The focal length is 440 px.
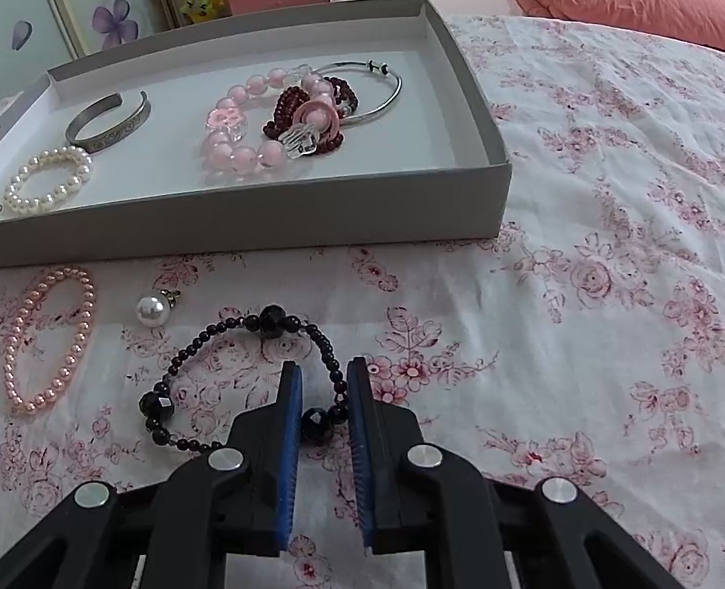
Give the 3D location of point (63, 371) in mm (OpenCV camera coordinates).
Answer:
(-111, 31, 135)

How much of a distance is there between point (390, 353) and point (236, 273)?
6.7 centimetres

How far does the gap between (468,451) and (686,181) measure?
180mm

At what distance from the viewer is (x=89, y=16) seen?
3.765 ft

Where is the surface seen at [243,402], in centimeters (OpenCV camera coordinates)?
(-3.7, 3.4, 13.1)

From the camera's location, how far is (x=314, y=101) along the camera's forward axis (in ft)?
0.642

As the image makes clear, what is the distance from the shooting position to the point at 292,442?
0.086 meters

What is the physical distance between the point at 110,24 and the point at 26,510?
1.880m

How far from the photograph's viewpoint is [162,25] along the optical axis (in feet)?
5.648

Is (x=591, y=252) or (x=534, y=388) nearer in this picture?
(x=534, y=388)

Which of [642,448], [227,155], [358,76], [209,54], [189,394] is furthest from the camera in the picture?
[209,54]

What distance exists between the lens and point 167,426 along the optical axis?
0.126 metres

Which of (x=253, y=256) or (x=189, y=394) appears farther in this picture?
(x=253, y=256)

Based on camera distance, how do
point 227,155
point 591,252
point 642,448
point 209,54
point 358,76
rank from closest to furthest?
1. point 642,448
2. point 591,252
3. point 227,155
4. point 358,76
5. point 209,54

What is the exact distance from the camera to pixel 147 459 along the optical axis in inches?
4.72

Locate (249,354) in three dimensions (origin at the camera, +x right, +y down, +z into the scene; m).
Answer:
(-0.037, 0.020, 0.141)

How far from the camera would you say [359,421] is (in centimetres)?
9.3

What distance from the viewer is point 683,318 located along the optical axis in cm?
13.2

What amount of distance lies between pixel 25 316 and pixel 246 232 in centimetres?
11.2

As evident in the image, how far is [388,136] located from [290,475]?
0.559ft

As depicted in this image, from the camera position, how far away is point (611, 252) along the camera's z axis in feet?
0.504

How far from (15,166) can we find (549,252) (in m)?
0.345
